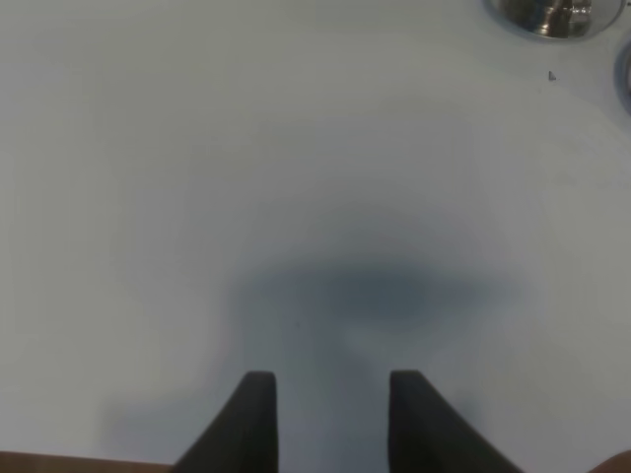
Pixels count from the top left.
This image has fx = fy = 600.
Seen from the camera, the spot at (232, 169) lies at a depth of 39 cm.
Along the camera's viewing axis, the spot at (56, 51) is 44 cm out.
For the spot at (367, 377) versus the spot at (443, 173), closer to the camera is the spot at (367, 377).
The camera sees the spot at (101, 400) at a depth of 33 cm.
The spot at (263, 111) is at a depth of 41 cm.
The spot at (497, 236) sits 36 cm from the camera.
